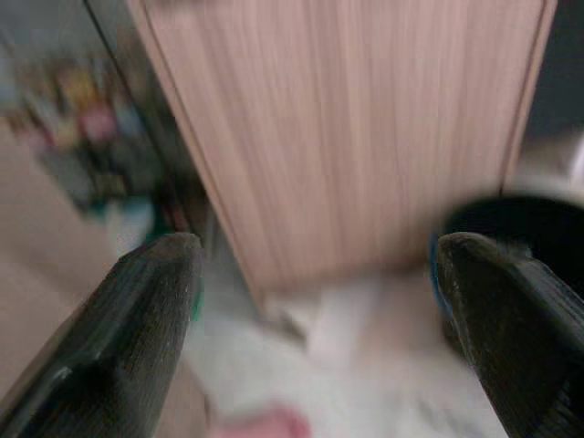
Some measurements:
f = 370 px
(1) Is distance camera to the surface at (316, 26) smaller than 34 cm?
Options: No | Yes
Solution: No
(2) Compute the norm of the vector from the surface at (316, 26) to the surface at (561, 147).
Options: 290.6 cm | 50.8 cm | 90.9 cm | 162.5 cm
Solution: 90.9 cm
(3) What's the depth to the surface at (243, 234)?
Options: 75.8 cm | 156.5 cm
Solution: 75.8 cm
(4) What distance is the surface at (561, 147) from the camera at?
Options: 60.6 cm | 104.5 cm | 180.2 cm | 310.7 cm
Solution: 104.5 cm
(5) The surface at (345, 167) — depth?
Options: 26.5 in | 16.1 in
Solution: 26.5 in
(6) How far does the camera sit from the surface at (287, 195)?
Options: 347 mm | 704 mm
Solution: 704 mm
